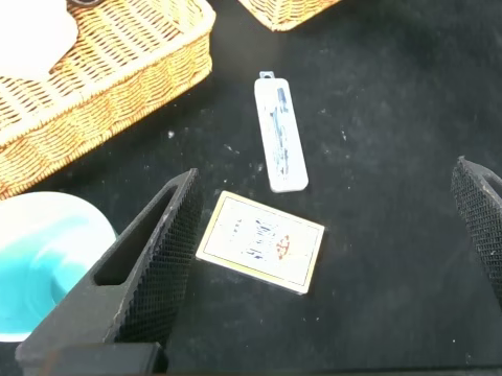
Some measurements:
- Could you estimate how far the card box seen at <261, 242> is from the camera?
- approximately 28.8 cm
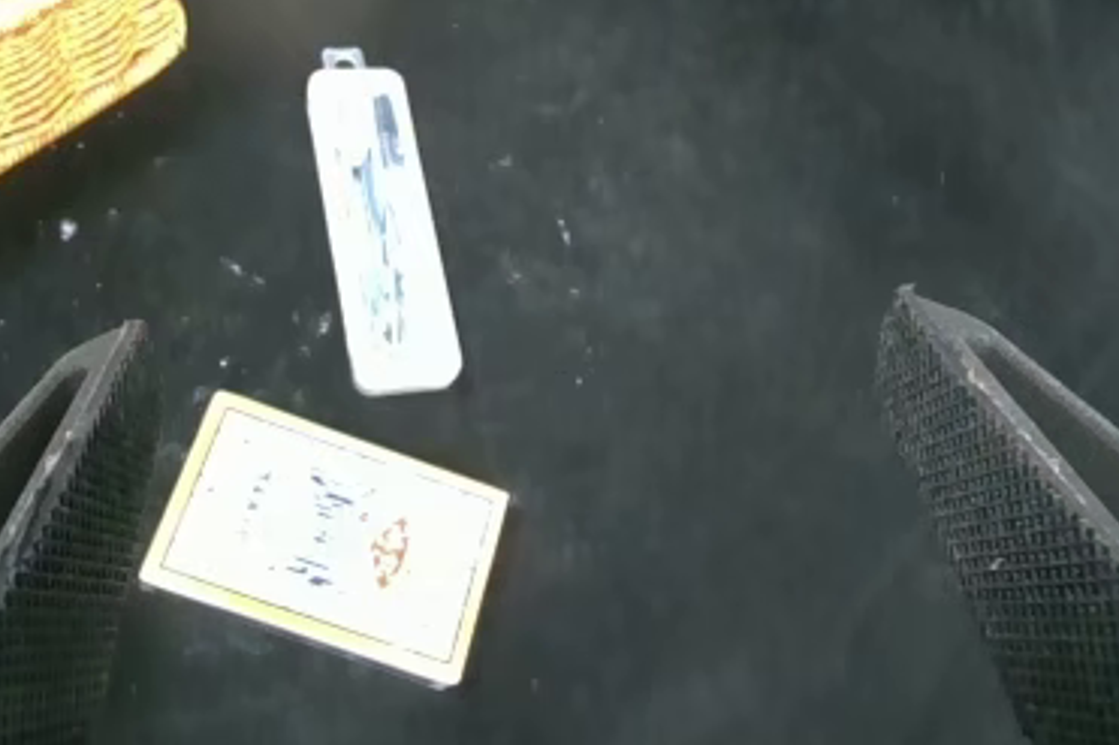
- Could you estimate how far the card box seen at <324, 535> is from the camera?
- approximately 28.9 cm
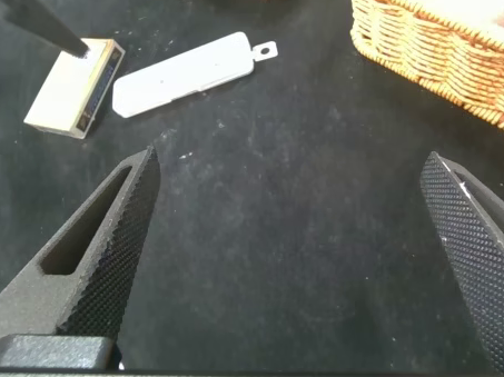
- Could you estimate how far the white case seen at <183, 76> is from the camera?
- approximately 29.8 cm
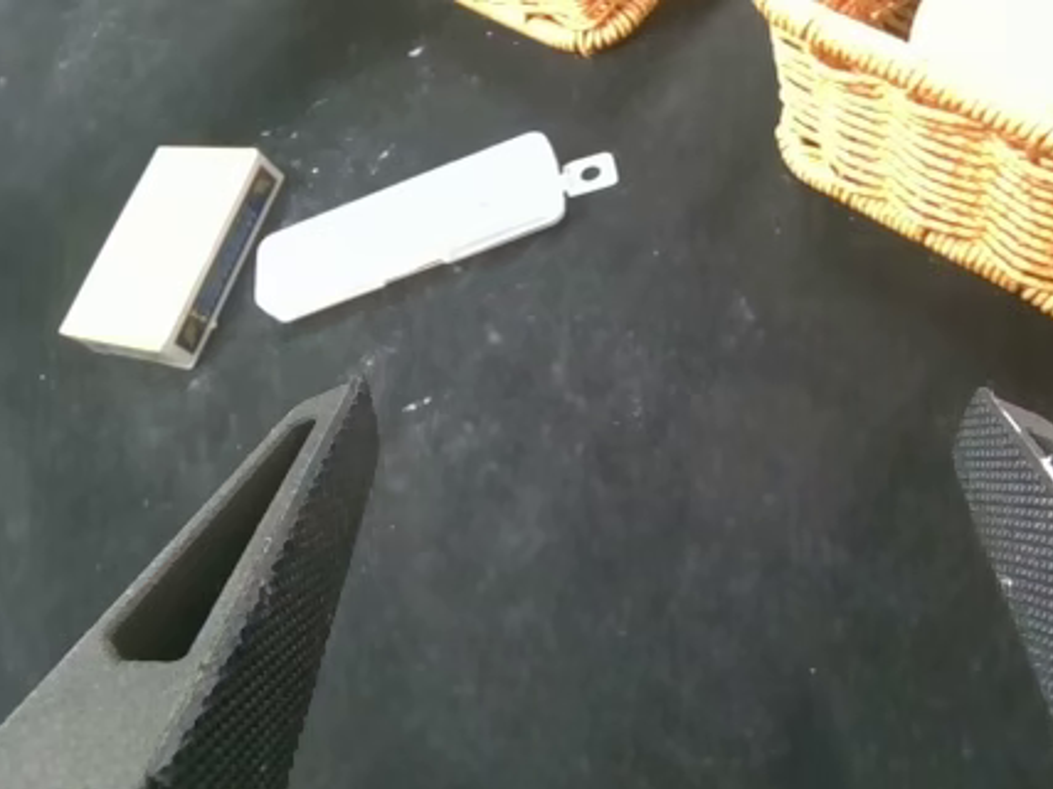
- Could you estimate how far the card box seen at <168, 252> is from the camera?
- approximately 33.1 cm
